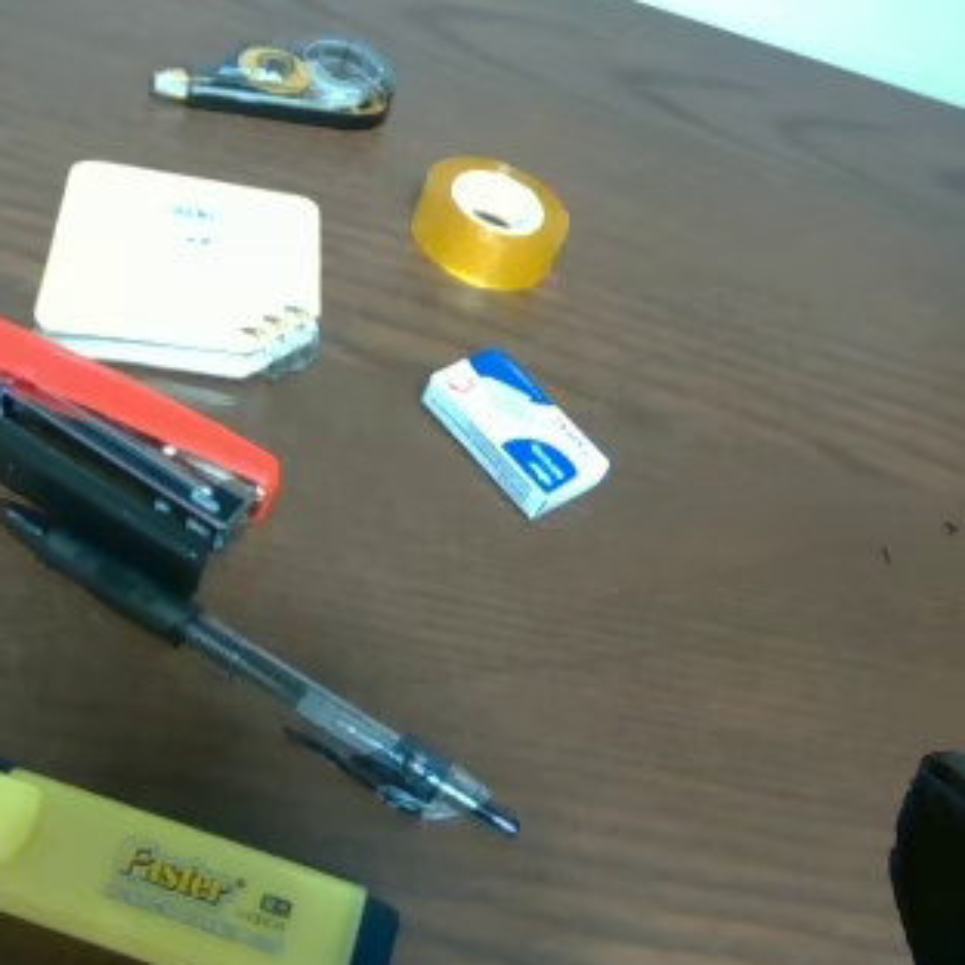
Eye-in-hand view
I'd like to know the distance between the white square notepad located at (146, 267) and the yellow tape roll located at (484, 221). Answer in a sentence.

Going straight from the white square notepad located at (146, 267) to the yellow tape roll located at (484, 221) covers 12.0 cm.

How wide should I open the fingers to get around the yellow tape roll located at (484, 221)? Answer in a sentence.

The real width of the yellow tape roll located at (484, 221) is roughly 5.1 cm.

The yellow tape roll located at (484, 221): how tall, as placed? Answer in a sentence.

The yellow tape roll located at (484, 221) rises 2.0 cm from the table.

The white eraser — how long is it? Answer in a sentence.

The physical length of the white eraser comes to roughly 5.5 cm.

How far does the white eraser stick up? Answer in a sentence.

The white eraser rises 1.6 cm from the table.

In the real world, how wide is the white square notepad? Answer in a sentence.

A grasp on the white square notepad requires a jaw opening of about 7.9 cm.

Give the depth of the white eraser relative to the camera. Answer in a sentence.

Seen from the camera, the white eraser lies at a depth of 30.2 cm.

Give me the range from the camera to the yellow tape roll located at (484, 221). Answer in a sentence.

The yellow tape roll located at (484, 221) is at a depth of 35.4 cm.

